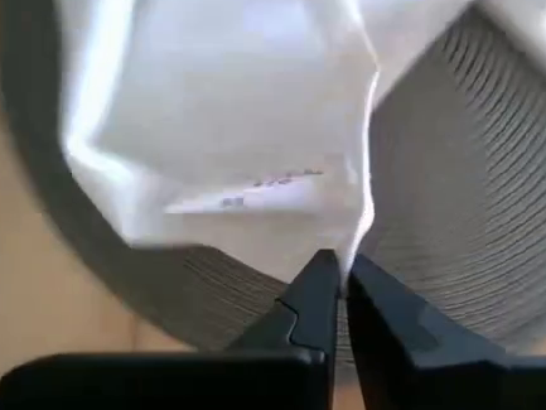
[request] What's farther from the viewpoint: the surface at (63, 157) or the surface at (68, 382)?
[reply] the surface at (63, 157)
[request] What's farther from the viewpoint: the surface at (431, 58) or the surface at (187, 172)?
[reply] the surface at (431, 58)
[request] please estimate depth for the surface at (476, 130)
[reply] 207 millimeters
[request] Report the depth value at the surface at (458, 307).
[reply] 191 millimeters
[request] Estimate the camera's range to the surface at (80, 191).
[reply] 191 millimeters
[request] If you stretched a string from the surface at (63, 157) straight to the surface at (68, 382), how long would it be?
[reply] 181 millimeters
[request] In the actual world, the surface at (476, 130) is how far from the surface at (187, 172)?
[reply] 149 millimeters
[request] Judging from the image, how far is the surface at (458, 307) from the surface at (431, 58)?
[reply] 130 millimeters
